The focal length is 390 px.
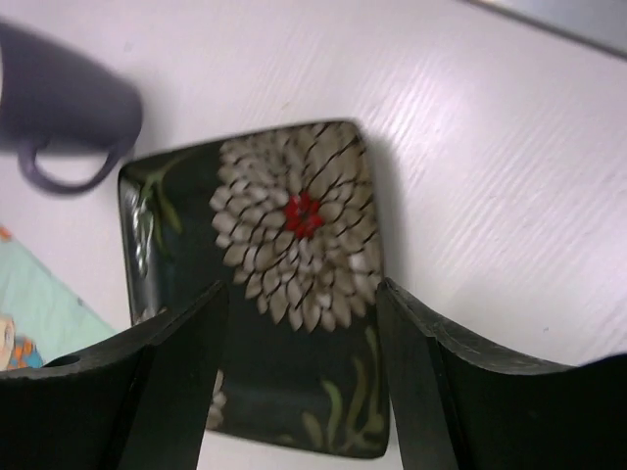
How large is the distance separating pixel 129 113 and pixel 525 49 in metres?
0.270

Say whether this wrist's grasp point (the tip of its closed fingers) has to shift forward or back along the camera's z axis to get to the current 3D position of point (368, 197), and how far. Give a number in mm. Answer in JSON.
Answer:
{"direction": "forward", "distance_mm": 59}

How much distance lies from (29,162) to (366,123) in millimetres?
213

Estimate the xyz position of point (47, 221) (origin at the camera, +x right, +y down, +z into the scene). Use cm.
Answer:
(-25.8, -1.6, 36.9)

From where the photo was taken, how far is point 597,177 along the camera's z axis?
0.185 m

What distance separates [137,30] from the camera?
308mm

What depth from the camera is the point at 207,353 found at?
11.7 centimetres

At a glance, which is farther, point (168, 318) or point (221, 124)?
point (221, 124)

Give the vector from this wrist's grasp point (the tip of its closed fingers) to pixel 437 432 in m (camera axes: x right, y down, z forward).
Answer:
(0.029, 0.018, -0.075)

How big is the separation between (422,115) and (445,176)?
1.48 inches

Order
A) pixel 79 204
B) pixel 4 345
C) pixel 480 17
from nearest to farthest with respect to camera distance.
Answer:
pixel 480 17 → pixel 79 204 → pixel 4 345

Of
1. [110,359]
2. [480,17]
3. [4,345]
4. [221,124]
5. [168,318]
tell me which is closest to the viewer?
[110,359]

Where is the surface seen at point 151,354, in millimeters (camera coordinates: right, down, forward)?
(-34, 24, 80)

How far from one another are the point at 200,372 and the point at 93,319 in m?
0.290

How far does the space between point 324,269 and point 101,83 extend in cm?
20.9

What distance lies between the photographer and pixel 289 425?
0.237m

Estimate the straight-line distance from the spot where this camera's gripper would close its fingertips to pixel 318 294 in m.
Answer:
0.082

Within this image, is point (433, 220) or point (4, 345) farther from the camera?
point (4, 345)

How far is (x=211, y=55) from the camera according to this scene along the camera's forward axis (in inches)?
10.98

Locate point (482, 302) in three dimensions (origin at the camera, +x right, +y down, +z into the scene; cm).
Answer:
(9.0, 3.5, 20.9)

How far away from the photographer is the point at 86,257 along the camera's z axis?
13.63 inches

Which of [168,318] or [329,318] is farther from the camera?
[329,318]

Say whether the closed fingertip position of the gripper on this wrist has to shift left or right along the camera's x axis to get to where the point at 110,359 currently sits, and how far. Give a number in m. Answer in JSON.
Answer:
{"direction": "left", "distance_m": 0.035}

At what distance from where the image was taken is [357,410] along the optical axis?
21.6cm

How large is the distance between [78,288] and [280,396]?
23.1cm

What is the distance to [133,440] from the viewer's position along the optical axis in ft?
0.235

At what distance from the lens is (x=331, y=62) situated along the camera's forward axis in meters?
0.240
